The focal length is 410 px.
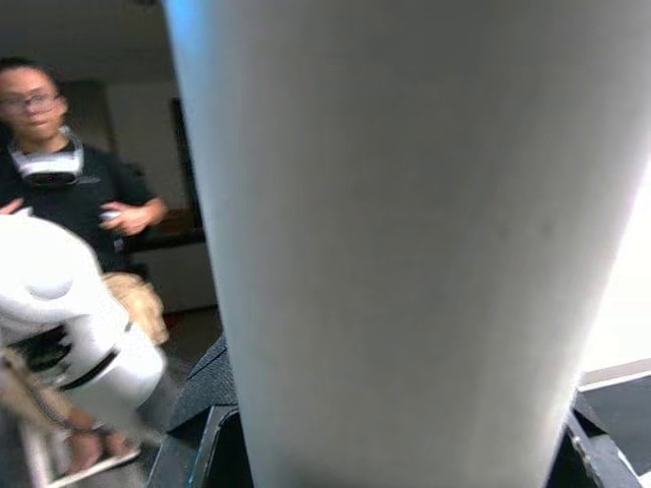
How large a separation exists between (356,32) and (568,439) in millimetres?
68

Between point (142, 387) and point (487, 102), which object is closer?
point (487, 102)

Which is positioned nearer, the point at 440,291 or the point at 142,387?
the point at 440,291

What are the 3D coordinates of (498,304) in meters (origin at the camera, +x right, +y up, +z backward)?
(0.019, -0.007, -0.044)

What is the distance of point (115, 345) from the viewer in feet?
0.902

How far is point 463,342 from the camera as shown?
1.80 inches

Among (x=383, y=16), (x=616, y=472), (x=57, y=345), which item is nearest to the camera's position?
(x=383, y=16)

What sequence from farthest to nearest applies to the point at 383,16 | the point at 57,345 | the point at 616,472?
the point at 57,345 → the point at 616,472 → the point at 383,16

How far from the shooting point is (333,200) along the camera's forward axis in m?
0.042

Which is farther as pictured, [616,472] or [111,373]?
[111,373]

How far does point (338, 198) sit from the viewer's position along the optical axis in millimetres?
42

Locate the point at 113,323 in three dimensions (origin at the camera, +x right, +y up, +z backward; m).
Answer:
(-0.146, -0.059, -0.279)

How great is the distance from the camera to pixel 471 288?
0.043 meters

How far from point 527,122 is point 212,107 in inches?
1.28

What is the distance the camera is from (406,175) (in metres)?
0.040

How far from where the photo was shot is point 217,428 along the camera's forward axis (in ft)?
0.213

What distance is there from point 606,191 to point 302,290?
0.111 ft

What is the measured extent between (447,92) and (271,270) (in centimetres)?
2.7

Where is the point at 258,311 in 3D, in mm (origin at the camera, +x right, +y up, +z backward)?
(-9, -9, -52)

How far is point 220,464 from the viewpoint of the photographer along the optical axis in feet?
0.209

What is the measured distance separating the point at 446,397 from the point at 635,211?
0.099 ft

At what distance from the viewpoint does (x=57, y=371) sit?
260mm
